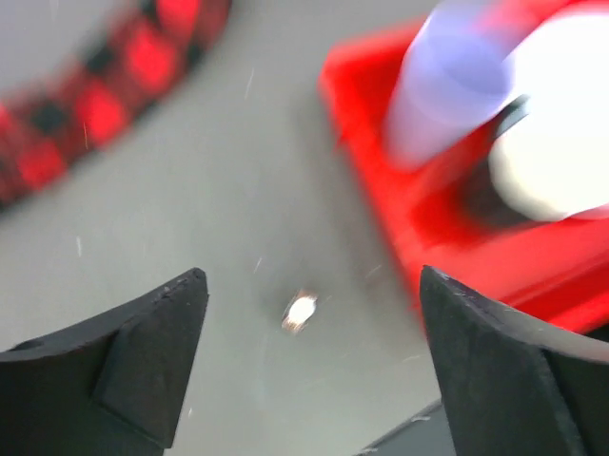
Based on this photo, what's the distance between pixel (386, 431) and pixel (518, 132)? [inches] 10.7 in
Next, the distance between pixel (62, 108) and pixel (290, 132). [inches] 8.4 in
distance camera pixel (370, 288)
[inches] 14.1 in
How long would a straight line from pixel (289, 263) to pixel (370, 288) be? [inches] 3.2 in
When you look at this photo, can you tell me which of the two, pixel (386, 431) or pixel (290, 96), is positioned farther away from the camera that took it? pixel (290, 96)
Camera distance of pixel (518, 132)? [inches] 10.8 in
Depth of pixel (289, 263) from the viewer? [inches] 14.1 in
